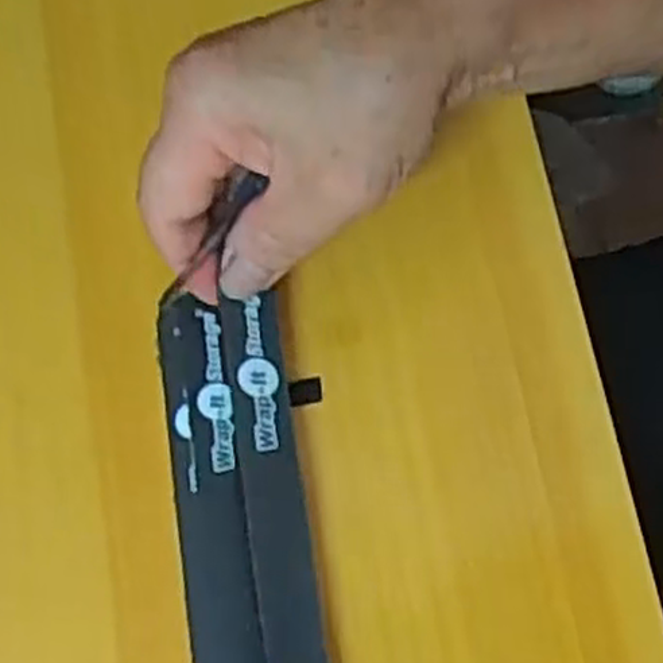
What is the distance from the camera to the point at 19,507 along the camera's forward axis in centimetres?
32.8

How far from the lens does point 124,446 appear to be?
331 mm

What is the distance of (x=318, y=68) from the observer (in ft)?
0.906

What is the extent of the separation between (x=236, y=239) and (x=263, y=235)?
1.1 cm

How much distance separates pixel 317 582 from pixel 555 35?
0.612ft

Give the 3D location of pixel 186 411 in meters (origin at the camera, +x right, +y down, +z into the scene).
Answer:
(-0.047, 0.028, 0.329)

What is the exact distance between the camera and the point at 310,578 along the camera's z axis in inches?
12.11

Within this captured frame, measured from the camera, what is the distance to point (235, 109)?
0.280 m

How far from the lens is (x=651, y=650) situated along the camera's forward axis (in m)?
0.295

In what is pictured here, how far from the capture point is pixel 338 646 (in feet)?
0.986

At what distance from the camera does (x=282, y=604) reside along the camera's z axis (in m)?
0.305

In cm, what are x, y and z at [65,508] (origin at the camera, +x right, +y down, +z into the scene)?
(-8.8, 6.0, 32.9)

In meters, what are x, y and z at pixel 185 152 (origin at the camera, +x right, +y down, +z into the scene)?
(-0.041, -0.049, 0.294)

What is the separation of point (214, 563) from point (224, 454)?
0.035 metres

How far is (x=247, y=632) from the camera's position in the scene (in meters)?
0.303

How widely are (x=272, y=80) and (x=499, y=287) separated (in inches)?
4.86
